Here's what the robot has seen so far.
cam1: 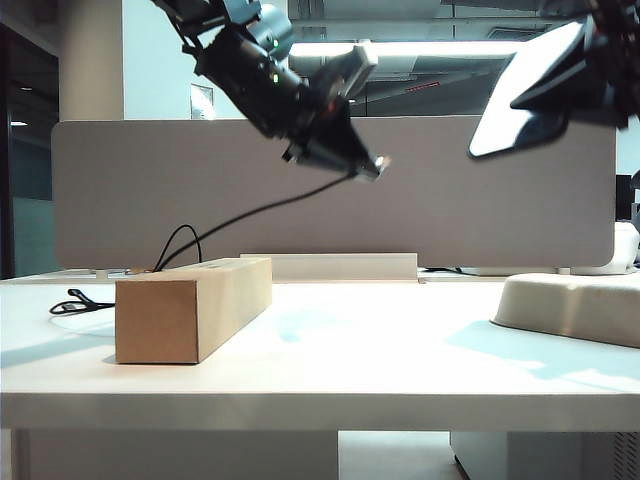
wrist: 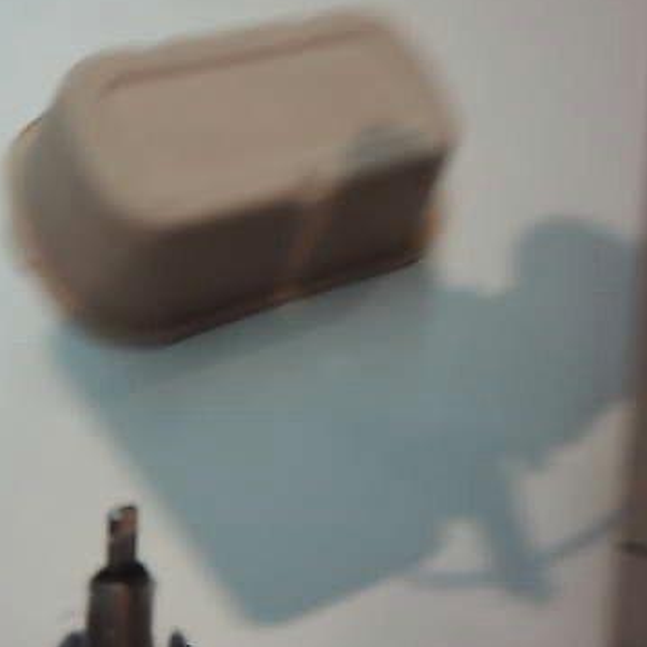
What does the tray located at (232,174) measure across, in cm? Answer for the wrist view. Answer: 10.8cm
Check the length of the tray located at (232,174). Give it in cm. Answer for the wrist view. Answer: 17.5cm
